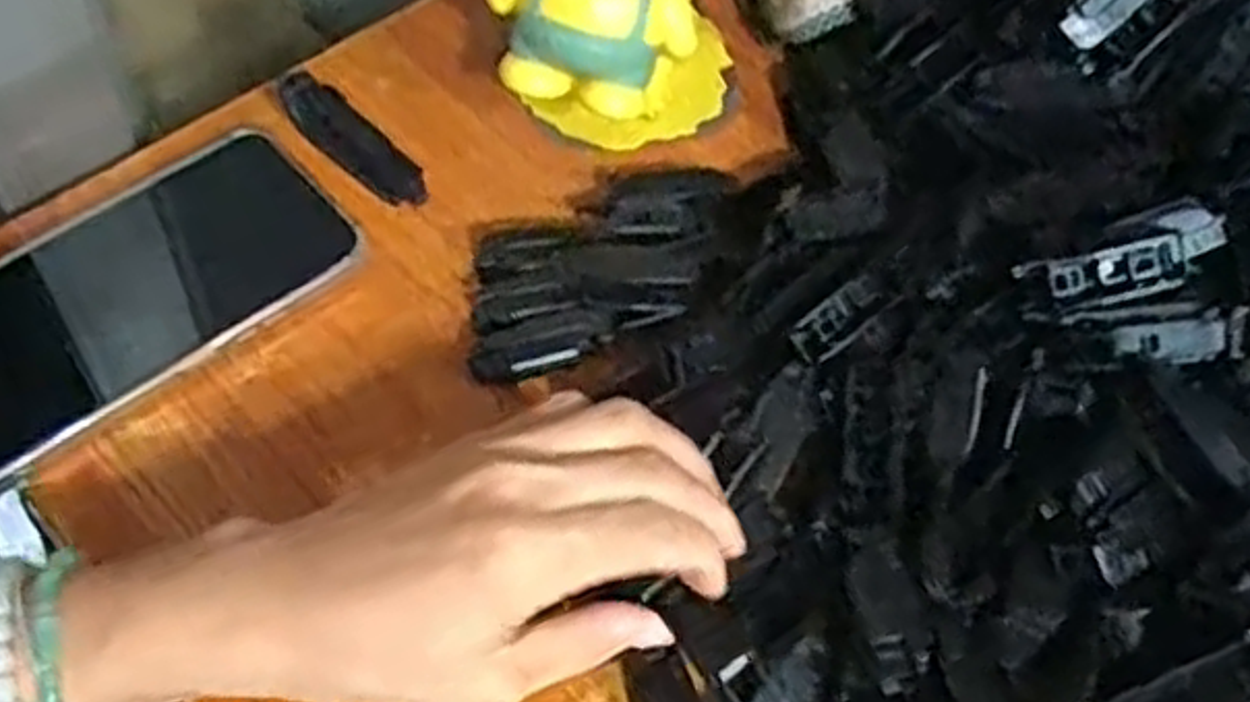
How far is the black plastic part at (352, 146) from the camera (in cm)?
49.1
